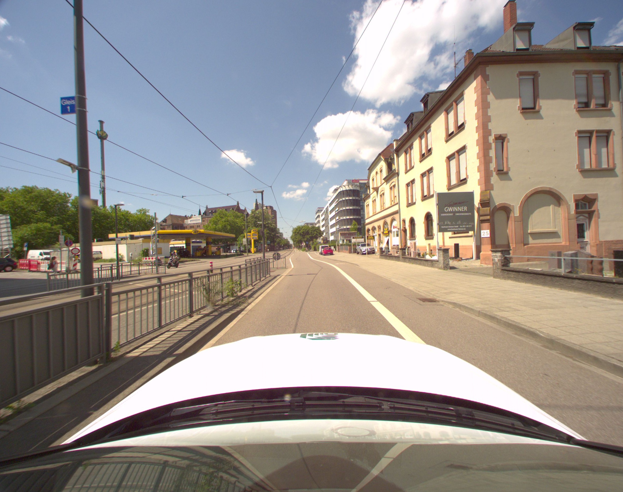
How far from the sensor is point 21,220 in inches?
2098

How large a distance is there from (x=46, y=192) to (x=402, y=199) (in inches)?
3462

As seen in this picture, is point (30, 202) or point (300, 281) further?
point (30, 202)

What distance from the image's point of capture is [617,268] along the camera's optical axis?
686 centimetres

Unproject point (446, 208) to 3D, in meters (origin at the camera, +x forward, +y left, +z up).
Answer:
(13.10, -7.34, 1.98)

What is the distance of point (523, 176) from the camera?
12909 millimetres

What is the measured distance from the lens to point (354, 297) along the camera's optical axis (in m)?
6.79

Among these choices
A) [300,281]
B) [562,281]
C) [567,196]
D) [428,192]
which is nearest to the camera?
[562,281]

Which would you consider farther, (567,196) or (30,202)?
(30,202)

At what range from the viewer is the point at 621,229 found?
13020 mm

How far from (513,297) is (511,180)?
1057 centimetres

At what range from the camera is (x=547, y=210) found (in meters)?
13.1

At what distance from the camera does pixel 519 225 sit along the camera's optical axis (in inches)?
508

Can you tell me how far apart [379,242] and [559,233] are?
20856 mm

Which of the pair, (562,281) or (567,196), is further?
(567,196)

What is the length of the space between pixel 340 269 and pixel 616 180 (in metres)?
16.3

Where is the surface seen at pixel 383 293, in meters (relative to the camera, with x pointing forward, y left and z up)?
(7.20, -2.08, -1.50)

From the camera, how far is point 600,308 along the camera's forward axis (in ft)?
14.7

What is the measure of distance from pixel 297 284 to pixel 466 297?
5888mm

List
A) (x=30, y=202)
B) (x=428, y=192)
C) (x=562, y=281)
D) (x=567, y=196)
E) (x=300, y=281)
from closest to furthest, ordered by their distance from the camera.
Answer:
(x=562, y=281)
(x=300, y=281)
(x=567, y=196)
(x=428, y=192)
(x=30, y=202)

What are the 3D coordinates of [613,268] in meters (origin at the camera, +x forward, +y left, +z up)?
(6.92, -8.85, -0.69)

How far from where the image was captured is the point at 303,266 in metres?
19.1

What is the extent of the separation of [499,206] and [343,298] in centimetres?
1185
